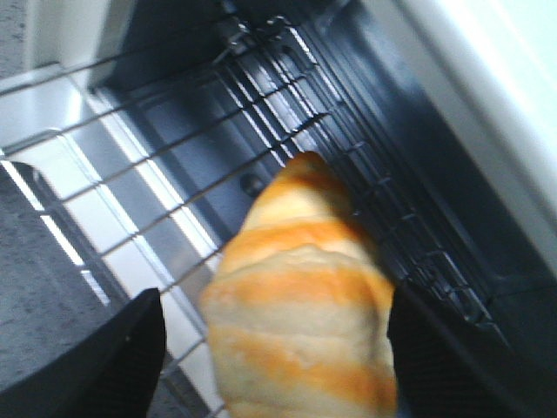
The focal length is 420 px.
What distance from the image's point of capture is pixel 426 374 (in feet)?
0.306

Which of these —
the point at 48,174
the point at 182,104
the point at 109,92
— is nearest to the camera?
the point at 48,174

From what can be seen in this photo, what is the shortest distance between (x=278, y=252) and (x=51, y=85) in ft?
0.455

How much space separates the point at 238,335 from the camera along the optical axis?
141 millimetres

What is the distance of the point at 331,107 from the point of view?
0.298m

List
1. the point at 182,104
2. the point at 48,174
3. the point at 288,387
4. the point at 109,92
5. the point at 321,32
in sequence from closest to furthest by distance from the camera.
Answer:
the point at 288,387, the point at 48,174, the point at 109,92, the point at 182,104, the point at 321,32

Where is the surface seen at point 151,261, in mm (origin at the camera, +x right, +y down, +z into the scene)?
(-61, 29, 200)

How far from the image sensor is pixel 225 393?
0.144 m

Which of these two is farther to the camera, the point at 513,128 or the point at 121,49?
the point at 121,49

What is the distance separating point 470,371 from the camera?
2.87 inches

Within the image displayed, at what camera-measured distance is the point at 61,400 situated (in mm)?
66

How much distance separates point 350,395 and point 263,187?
143 mm

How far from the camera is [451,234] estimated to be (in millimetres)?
316

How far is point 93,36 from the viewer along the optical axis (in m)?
0.178

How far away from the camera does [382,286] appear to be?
0.148 m

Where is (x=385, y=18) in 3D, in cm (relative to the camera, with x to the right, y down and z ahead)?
(2.4, -4.2, 9.9)

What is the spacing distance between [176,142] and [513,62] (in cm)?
17.3

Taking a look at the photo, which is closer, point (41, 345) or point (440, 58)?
point (440, 58)

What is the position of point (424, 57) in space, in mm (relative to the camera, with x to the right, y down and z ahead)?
(32, -32, 97)

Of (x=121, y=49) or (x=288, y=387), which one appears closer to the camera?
(x=288, y=387)

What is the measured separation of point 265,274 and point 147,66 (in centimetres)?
13.3

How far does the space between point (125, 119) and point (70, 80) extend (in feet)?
0.099

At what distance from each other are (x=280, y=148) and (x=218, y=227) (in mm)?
75
